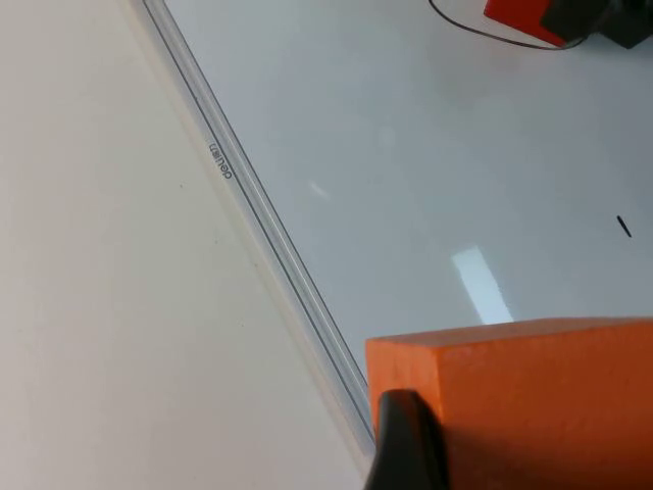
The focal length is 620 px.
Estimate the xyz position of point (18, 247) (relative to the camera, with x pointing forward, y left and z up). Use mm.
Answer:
(333, 164, 5)

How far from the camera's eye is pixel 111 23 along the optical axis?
1.214 ft

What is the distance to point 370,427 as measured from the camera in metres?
0.32

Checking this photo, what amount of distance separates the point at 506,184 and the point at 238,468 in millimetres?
214

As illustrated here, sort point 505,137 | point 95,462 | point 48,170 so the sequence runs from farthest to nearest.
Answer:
point 505,137
point 48,170
point 95,462

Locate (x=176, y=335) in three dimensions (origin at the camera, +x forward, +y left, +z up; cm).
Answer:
(32.9, 8.1, -4.1)

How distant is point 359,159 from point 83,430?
0.20 metres

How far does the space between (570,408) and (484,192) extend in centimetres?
26.2

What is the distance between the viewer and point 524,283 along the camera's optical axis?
349 millimetres

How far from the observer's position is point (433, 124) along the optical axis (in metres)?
0.37

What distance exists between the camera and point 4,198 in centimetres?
33.8

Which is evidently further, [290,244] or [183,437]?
[290,244]

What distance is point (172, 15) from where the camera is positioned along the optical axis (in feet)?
1.22

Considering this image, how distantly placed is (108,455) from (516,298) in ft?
0.75

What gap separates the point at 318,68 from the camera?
0.37 m

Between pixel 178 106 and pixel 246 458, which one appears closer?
pixel 246 458

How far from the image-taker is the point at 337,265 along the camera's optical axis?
1.125 ft
